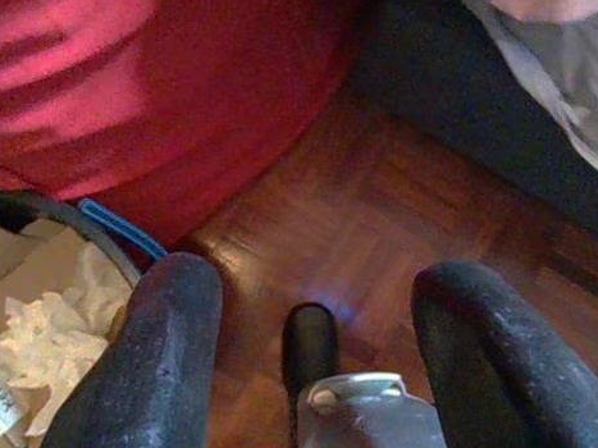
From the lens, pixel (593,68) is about 0.37 metres away.
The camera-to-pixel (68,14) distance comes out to 0.24 metres.
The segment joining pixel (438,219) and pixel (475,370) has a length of 0.61 metres.
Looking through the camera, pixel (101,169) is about 0.36 metres away.
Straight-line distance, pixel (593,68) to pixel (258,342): 0.46 metres.
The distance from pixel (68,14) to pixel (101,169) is 0.13 metres.
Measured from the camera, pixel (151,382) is 0.06 metres away.
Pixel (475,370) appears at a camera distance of 0.07 metres.
